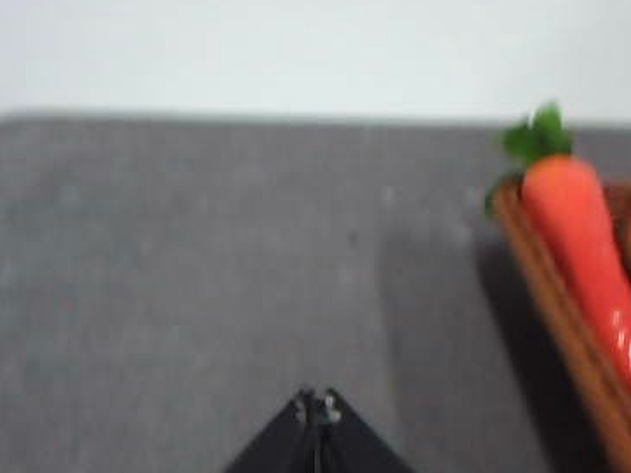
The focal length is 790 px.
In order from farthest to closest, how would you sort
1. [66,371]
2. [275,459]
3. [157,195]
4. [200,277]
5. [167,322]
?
[157,195], [200,277], [167,322], [66,371], [275,459]

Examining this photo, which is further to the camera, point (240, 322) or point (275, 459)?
point (240, 322)

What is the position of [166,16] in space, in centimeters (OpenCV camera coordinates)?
(-13.4, -19.8, 71.7)

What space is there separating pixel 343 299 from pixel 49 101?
44.2 centimetres

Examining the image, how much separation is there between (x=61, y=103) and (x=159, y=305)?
1.303ft

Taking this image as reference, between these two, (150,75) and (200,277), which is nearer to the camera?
(200,277)

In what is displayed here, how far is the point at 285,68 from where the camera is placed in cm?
73.5

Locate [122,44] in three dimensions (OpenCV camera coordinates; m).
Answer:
(-0.176, -0.175, 0.727)

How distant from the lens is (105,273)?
0.452 meters

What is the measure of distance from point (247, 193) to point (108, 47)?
9.82 inches

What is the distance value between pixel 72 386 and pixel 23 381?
0.91 inches

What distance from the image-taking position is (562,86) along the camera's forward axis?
74.3cm

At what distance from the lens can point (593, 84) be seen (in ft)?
2.438

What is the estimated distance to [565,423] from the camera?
33.9 centimetres

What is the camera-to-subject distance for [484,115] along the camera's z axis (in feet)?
2.478

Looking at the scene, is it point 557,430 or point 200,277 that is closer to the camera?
point 557,430

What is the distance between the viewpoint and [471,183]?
2.000 feet

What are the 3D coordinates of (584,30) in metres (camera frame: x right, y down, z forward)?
(0.244, -0.186, 0.722)

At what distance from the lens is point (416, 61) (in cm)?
73.4

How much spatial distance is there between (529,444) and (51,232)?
323 mm

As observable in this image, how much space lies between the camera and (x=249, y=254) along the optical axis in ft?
1.573

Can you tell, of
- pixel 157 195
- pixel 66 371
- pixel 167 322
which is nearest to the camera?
pixel 66 371

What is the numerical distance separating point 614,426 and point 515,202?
0.689ft
